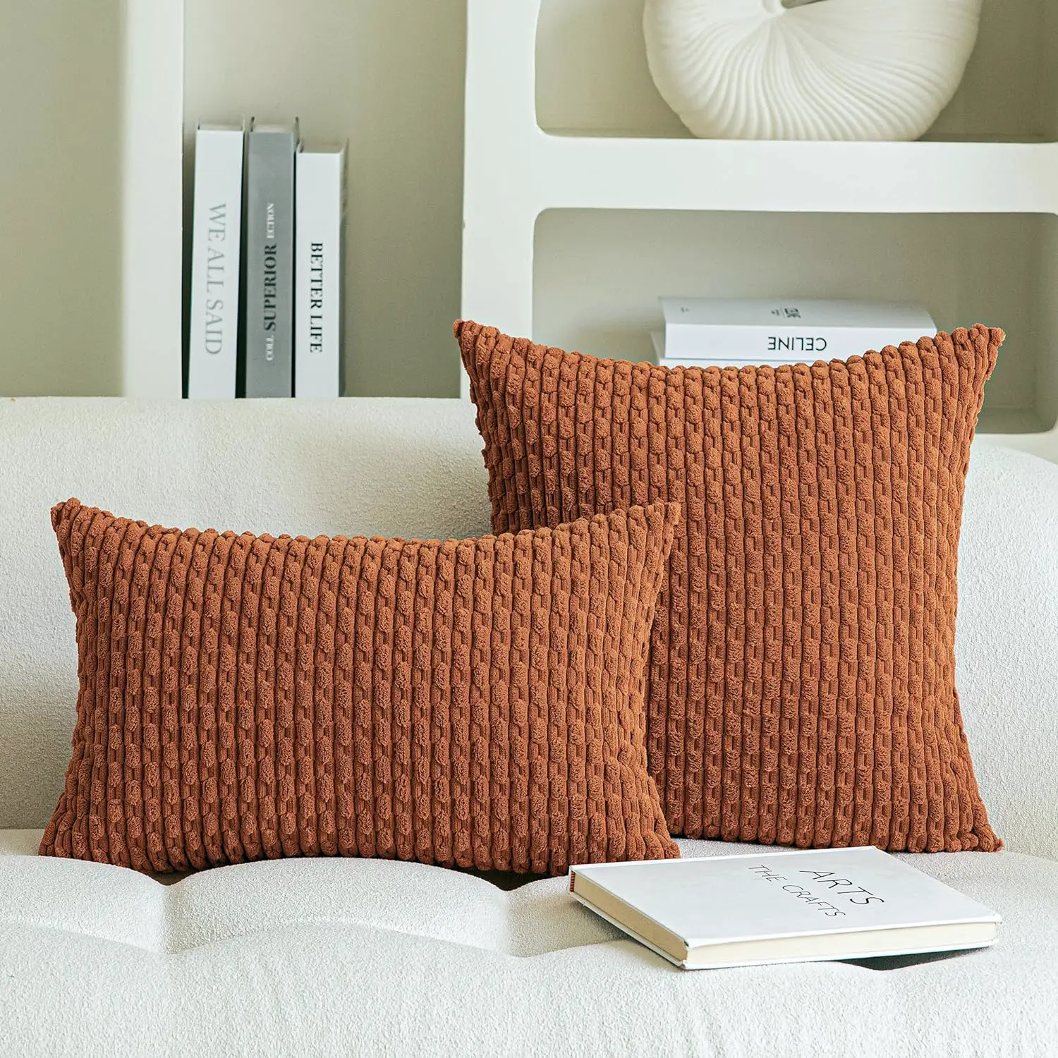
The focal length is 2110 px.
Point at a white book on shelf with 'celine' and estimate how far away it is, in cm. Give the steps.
Location: (786, 329)
Edges: (666, 331), (934, 327)
Apparent span = √((934 − 666)² + (331 − 327)²) = 268 px
Actual span ≈ 25.5 cm
Depth = focal length × actual span / apparent span = 2110 × 25.5 / 268 = 200.8 cm
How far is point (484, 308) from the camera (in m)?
1.972
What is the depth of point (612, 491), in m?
1.548
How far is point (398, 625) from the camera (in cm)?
145.0
